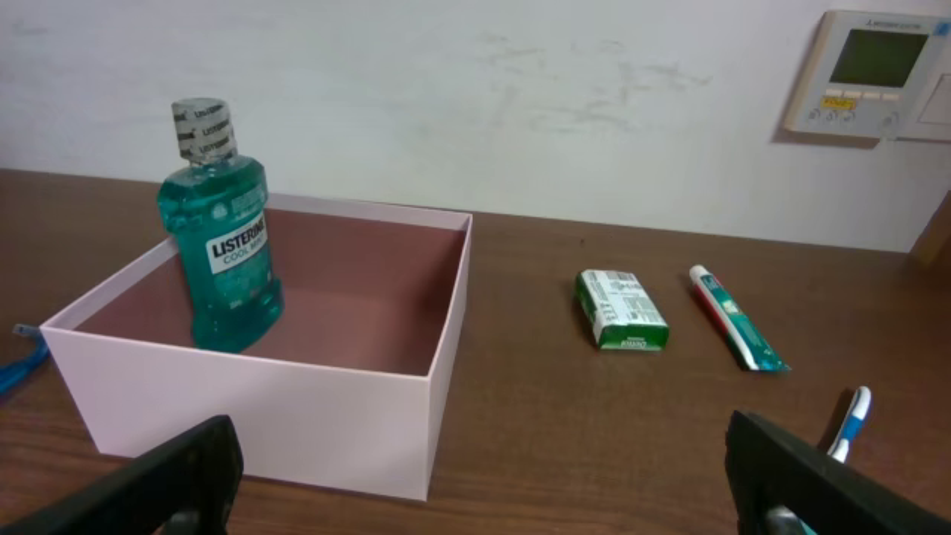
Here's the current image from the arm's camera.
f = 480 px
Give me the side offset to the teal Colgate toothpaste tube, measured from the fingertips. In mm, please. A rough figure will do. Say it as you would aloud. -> right by two hundred twenty-eight millimetres
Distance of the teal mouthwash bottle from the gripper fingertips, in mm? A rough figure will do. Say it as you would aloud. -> two hundred sixty-six millimetres
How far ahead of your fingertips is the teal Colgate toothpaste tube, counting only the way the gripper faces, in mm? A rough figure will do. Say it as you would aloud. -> two hundred sixty millimetres
